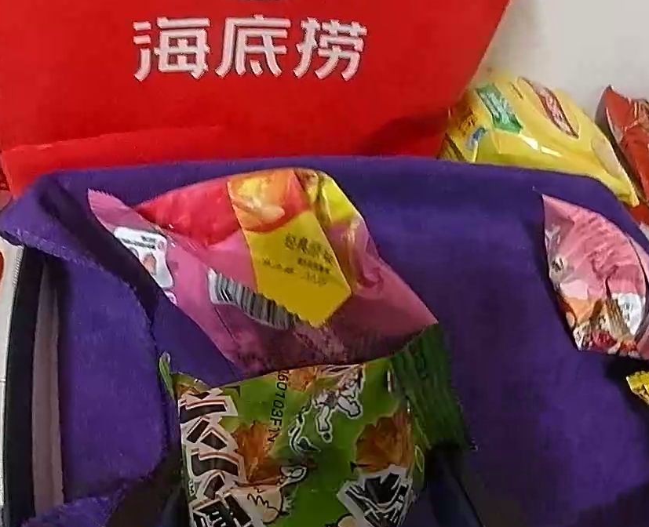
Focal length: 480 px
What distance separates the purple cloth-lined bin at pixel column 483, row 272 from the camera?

The camera sees the purple cloth-lined bin at pixel column 483, row 272 at a depth of 23.8 cm.

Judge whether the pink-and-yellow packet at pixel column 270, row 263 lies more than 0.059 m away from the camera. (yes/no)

yes

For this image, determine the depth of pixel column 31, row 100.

The distance between the lens and pixel column 31, row 100 is 16.4 cm.

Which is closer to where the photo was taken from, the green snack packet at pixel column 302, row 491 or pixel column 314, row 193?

Of the green snack packet at pixel column 302, row 491 and pixel column 314, row 193, the one in front from the camera's view is the green snack packet at pixel column 302, row 491.

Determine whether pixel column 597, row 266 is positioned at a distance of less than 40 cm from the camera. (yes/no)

yes

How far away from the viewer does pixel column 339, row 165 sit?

Pixel column 339, row 165 sits 22.5 cm from the camera.

